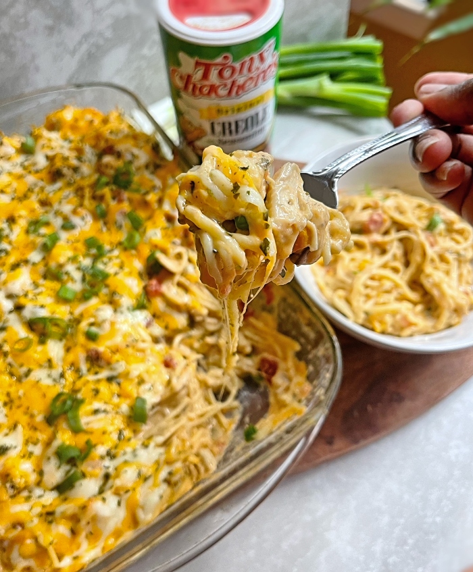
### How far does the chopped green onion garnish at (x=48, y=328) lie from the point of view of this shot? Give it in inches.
12.8 inches.

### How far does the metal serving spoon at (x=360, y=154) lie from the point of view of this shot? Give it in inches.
13.1 inches.

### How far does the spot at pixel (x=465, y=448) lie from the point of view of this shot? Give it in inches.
14.4 inches.

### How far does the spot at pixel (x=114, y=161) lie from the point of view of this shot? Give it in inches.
14.7 inches.

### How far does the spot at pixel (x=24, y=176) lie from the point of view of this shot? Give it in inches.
14.6 inches.

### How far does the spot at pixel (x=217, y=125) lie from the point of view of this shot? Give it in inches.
14.3 inches.

